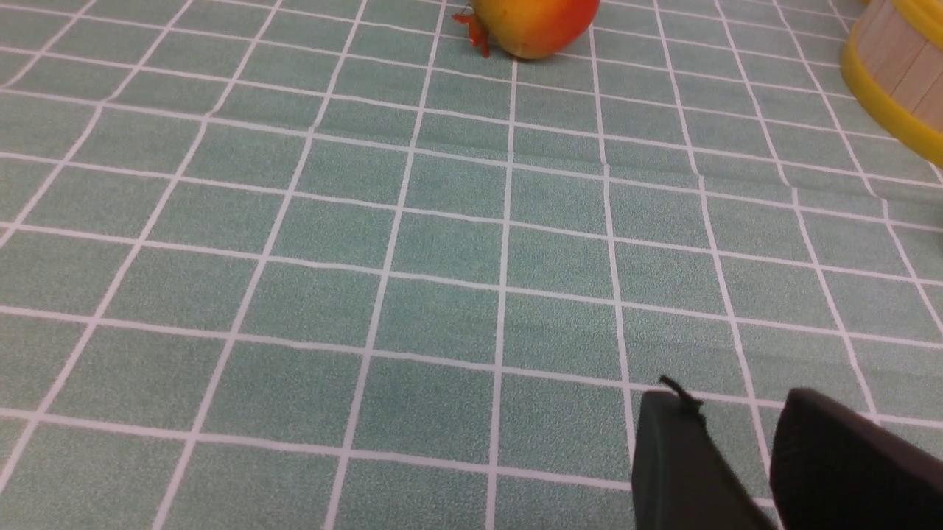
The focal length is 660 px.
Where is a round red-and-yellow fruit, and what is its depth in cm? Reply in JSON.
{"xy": [535, 26], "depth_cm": 36.3}
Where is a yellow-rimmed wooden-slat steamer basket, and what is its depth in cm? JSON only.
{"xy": [903, 54], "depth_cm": 39.2}
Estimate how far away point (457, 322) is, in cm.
26.0
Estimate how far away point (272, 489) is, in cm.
20.6
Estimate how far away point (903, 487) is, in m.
0.088
